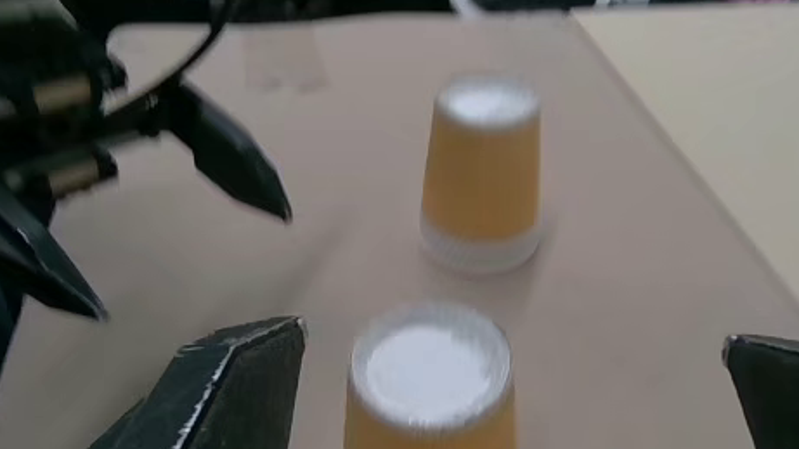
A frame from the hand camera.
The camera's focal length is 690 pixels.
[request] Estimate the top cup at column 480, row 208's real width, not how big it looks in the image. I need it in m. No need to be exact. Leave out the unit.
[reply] 0.06
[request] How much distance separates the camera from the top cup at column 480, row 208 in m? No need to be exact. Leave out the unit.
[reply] 0.34
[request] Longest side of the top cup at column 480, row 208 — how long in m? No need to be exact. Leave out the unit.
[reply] 0.10
